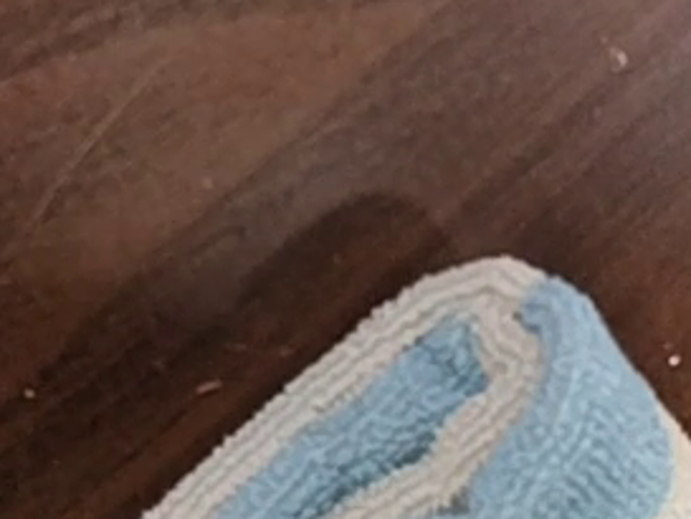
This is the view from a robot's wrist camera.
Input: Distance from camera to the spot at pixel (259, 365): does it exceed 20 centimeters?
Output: nope
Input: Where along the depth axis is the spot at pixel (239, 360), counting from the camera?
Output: 9.7 centimeters
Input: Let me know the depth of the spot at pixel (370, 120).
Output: 9.9 centimeters
